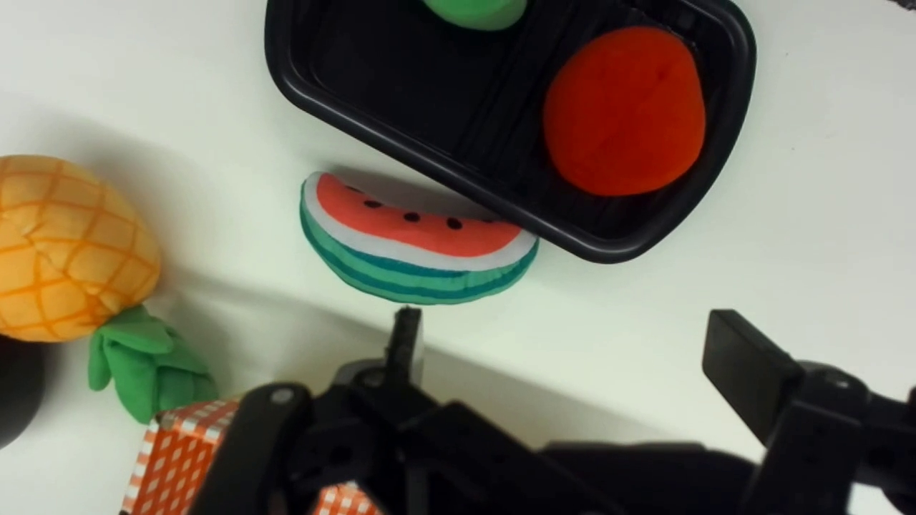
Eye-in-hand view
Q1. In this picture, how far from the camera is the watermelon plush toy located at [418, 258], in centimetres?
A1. 26.0 centimetres

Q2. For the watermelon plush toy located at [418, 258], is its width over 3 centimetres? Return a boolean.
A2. true

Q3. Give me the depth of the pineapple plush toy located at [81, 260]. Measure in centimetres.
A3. 24.4 centimetres

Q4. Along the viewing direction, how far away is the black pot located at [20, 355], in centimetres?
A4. 28.3 centimetres

